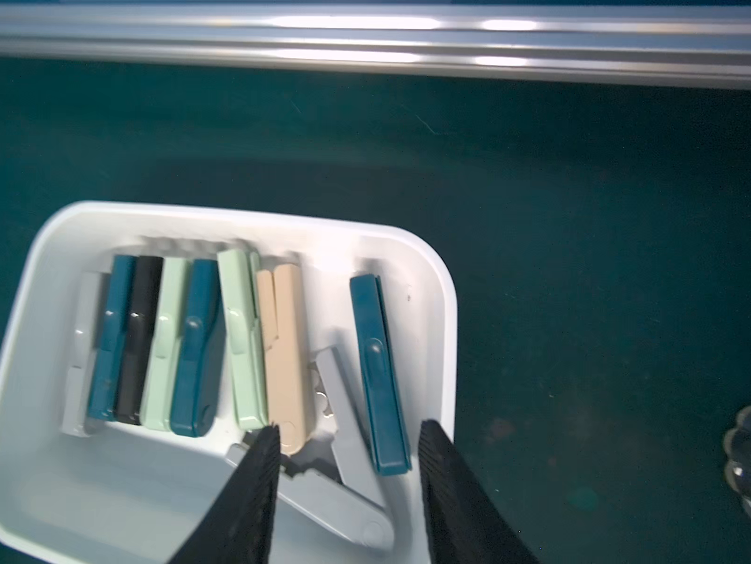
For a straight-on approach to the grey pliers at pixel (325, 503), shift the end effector 13 mm to the left and 168 mm down.
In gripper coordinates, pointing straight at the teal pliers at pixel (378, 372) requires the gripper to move down.
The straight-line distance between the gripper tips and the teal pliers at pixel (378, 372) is 154 mm.
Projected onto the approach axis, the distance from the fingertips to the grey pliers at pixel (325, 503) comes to 82 mm.
